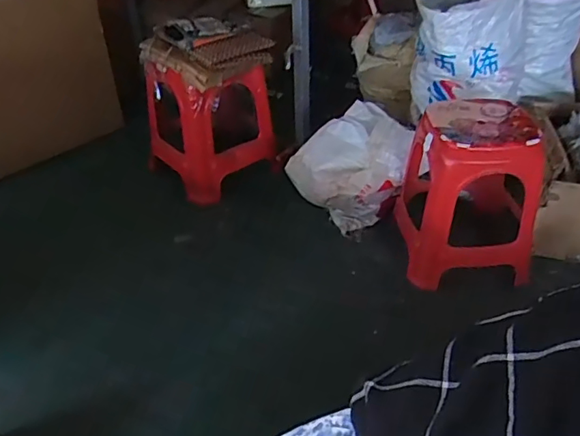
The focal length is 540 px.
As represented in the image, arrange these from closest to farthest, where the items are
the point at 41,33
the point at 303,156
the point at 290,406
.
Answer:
the point at 290,406
the point at 303,156
the point at 41,33

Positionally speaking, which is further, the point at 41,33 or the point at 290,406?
the point at 41,33

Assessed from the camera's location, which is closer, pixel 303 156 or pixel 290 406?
pixel 290 406

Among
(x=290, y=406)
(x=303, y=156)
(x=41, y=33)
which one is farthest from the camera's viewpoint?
(x=41, y=33)

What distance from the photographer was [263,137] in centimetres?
186.9

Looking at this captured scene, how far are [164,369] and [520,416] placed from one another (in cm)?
133.6

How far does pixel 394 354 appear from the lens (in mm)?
1478

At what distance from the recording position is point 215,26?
1621mm

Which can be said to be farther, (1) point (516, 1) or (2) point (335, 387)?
(1) point (516, 1)

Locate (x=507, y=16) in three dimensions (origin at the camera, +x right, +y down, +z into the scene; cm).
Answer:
(71.4, -66.2, 176.2)

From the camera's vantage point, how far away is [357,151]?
1704 mm

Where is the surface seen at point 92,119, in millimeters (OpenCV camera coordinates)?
(-790, -391, 2144)

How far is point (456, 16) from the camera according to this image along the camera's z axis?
5.436 ft

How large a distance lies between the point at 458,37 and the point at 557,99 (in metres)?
0.59

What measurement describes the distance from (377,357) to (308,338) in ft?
0.64

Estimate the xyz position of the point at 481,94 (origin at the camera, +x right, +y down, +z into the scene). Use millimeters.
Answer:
(641, -412, 1794)

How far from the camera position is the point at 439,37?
66.44 inches

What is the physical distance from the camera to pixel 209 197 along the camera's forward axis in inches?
69.28

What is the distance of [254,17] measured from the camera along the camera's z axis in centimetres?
249.9

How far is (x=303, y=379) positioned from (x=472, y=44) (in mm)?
1178

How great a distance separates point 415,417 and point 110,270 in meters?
1.39

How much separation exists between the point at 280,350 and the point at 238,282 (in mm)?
235

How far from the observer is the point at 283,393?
143.2 cm
